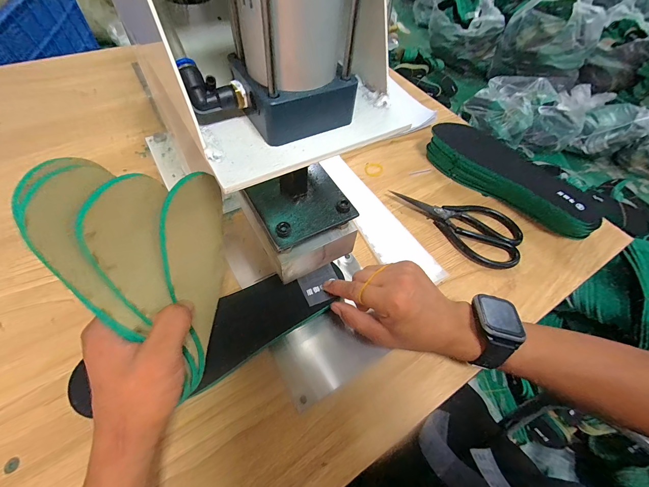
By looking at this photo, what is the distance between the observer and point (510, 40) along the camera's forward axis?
215.9 centimetres

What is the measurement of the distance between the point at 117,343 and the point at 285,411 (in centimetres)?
16.5

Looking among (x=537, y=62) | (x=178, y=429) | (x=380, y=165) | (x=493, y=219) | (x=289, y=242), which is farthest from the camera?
(x=537, y=62)

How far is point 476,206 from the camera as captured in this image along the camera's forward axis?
425mm

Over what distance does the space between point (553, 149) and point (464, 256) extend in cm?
190.5

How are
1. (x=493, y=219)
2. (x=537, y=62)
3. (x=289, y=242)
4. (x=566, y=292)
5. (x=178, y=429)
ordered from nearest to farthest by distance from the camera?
(x=289, y=242)
(x=178, y=429)
(x=566, y=292)
(x=493, y=219)
(x=537, y=62)

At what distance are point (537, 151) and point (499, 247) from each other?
177.3 centimetres

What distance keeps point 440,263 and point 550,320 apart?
0.60 m

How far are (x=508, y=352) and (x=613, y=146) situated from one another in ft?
7.58

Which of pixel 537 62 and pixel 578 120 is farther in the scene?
pixel 537 62

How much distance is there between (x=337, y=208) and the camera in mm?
249

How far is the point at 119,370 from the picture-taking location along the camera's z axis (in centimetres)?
17.6

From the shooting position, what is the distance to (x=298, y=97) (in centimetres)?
16.0

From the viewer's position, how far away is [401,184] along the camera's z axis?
17.94 inches

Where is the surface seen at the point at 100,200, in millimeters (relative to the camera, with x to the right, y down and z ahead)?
(-121, -23, 156)

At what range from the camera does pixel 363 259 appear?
37.6 centimetres

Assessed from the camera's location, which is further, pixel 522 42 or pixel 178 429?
pixel 522 42

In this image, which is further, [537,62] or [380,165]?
[537,62]

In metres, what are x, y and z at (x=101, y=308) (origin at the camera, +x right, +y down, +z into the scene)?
(-0.132, 0.039, 0.171)

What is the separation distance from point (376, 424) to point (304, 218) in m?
0.21

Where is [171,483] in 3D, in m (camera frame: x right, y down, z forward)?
(-0.128, 0.200, 0.240)

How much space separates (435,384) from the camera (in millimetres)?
290

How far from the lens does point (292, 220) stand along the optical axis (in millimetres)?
240
